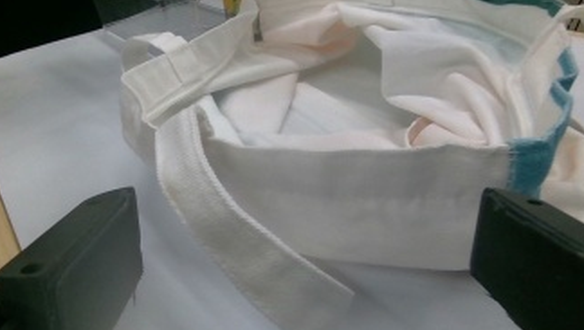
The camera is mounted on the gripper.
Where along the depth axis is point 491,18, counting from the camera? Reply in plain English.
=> The camera is separated from point 491,18 by 26.9 cm.
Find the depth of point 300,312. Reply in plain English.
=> The camera sees point 300,312 at a depth of 13.3 cm.
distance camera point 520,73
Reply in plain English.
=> The z-distance from the camera to point 520,73 is 21.4 cm.
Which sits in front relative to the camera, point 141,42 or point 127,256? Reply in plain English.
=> Comparing how far point 141,42 and point 127,256 are from the camera, the nearer is point 127,256.
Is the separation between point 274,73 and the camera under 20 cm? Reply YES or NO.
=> NO
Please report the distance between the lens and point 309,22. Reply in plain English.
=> The camera sees point 309,22 at a depth of 33.7 cm.
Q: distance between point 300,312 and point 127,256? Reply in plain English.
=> Point 127,256 lies at a distance from point 300,312 of about 7.1 cm.
